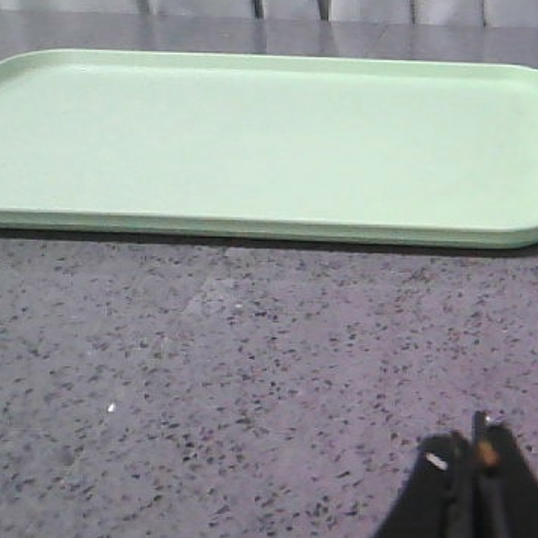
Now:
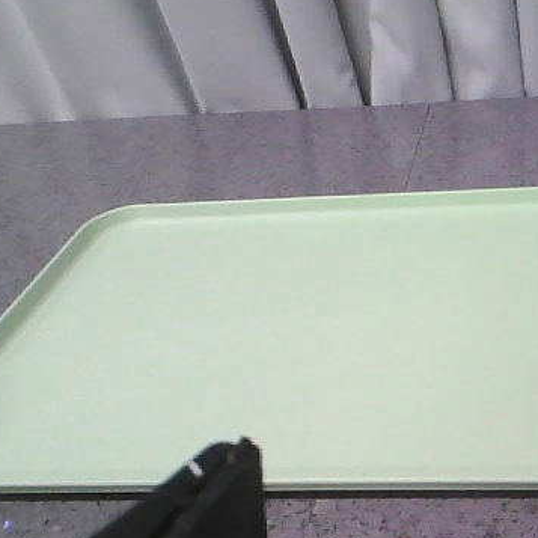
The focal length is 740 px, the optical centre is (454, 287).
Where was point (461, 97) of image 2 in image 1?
[421, 21]
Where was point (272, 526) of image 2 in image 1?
[177, 262]
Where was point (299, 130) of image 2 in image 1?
[251, 32]
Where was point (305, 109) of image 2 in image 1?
[260, 18]
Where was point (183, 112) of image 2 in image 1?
[134, 11]
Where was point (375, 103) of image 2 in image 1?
[333, 18]
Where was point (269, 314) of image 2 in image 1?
[199, 126]
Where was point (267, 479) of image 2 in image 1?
[177, 219]
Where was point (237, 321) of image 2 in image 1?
[164, 128]
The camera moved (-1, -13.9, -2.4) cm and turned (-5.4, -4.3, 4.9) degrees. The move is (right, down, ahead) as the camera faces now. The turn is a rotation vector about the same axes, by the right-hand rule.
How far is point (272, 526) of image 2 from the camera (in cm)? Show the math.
Same point in image 1: (177, 262)
Lens distortion: small
Corrected for the turn = (177, 262) rotated by (5.4, 4.3, -4.9) degrees = (233, 214)
Disparity in y = 214 - 526 = -312 px
Pixels from centre = 214 - 287 = -73 px
Depth = (focal length * move down - pixels from centre * move ahead) / disparity = (740 * (-13.9) - (-73) * (-2.4)) / (-312) = (-10286 - 175.2) / (-312) = -10461.2 / (-312) = 33.5 cm
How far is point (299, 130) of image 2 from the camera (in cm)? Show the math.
Same point in image 1: (251, 32)
Lens distortion: small
Corrected for the turn = (251, 32) rotated by (5.4, 4.3, -4.9) degrees = (279, -27)
Disparity in y = -27 - 130 = -157 px
Pixels from centre = -27 - 287 = -314 px
Depth = (focal length * move down - pixels from centre * move ahead) / disparity = (740 * (-13.9) - (-314) * (-2.4)) / (-157) = (-10286 - 753.6) / (-157) = -11039.6 / (-157) = 70.3 cm
